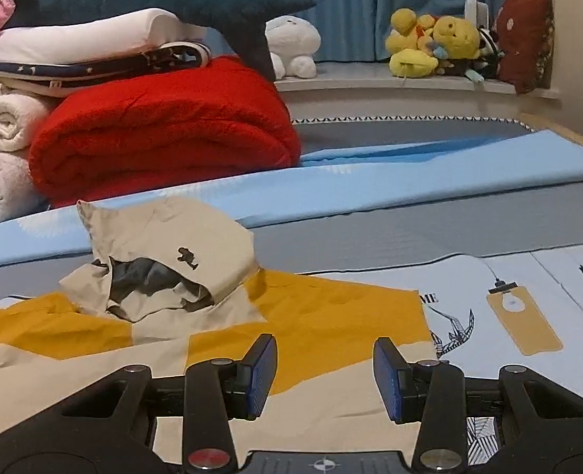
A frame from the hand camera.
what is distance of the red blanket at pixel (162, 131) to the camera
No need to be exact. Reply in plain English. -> Somewhere near 668 millimeters.
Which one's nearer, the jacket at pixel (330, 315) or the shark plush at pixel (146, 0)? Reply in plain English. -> Looks like the jacket.
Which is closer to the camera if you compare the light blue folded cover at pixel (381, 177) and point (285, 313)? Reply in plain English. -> That would be point (285, 313).
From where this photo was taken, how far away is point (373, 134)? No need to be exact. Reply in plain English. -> Maybe 1020 millimeters.
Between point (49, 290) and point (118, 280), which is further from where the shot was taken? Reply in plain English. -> Farther: point (49, 290)
